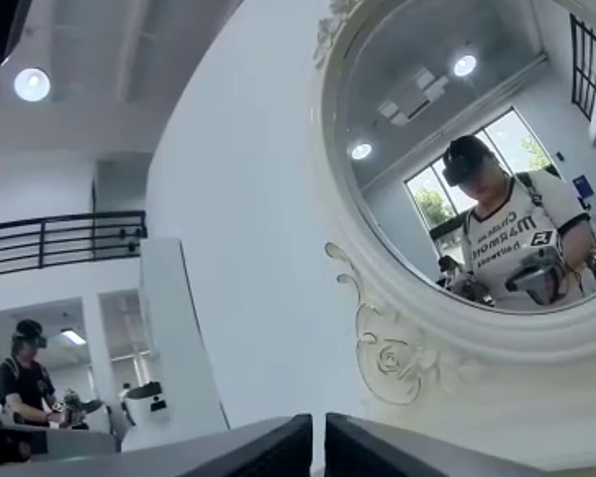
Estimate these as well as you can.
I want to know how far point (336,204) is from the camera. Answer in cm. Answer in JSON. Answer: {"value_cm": 43.1}
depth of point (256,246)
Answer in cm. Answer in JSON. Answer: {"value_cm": 76.5}
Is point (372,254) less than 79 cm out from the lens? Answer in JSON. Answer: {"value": true}
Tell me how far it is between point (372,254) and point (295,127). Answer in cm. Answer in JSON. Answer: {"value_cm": 39.9}
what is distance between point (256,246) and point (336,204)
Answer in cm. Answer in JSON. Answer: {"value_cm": 39.6}
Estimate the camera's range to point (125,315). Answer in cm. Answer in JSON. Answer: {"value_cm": 313.9}
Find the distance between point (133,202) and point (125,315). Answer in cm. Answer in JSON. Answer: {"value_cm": 202.7}
